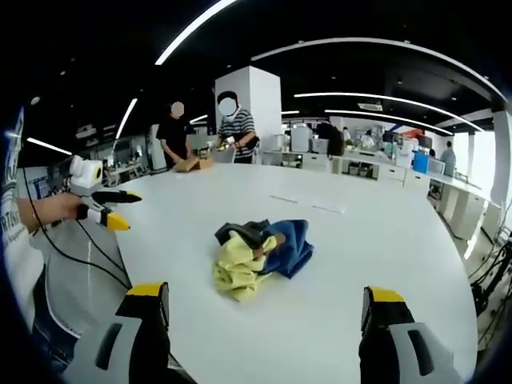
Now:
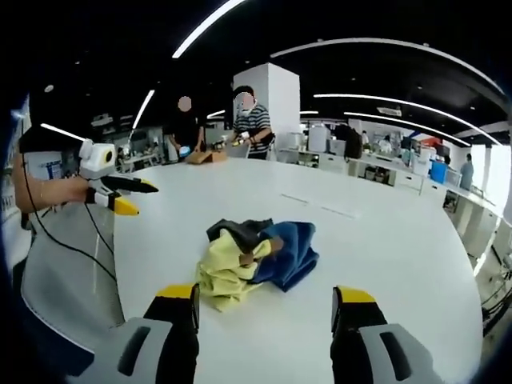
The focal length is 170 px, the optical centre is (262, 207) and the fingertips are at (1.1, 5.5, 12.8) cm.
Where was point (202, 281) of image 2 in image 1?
[219, 276]
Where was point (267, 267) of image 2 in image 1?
[273, 259]
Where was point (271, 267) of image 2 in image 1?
[277, 259]
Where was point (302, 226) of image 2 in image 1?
[298, 223]
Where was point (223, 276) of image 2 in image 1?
[239, 270]
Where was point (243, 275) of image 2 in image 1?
[255, 267]
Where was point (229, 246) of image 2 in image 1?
[241, 243]
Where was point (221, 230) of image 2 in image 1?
[230, 232]
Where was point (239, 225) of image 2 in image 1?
[243, 226]
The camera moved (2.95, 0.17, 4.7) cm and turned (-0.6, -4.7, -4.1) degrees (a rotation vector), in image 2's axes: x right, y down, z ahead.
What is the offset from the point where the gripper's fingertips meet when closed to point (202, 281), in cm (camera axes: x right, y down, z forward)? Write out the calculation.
Match in image 1: (219, 276)
Lens distortion: too large to triangulate
Depth by eye ≈ 22.4 cm
Right of the camera ≈ -8.9 cm
Down from the camera ≈ 10.8 cm
Offset = (right, down, depth) - fingertips = (-8.9, 10.8, 22.4) - (1.1, 5.5, 12.8) = (-10.0, 5.3, 9.6) cm
Would the fingertips close on that exact spot? no
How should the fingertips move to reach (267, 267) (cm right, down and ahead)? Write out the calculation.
Match in image 1: (273, 259)
Lens distortion: small
With the camera's turn undone = (273, 259) rotated by (0.6, 4.7, 4.1) degrees = (283, 259)
Shift in x = 283 - 267 = 16 px
Pixels from centre = 283 - 262 = 21 px
Depth = (focal length * move right - pixels from centre * move ahead) / shift = (170 * 2.95 - 21 * 4.7) / 16 = (501.5 - 98.7) / 16 = 402.8 / 16 = 25.2 cm
Right of the camera ≈ 0.7 cm
Down from the camera ≈ 9.2 cm
Offset = (right, down, depth) - fingertips = (0.7, 9.2, 25.2) - (1.1, 5.5, 12.8) = (-0.4, 3.7, 12.4) cm
Would the fingertips close on that exact spot? no
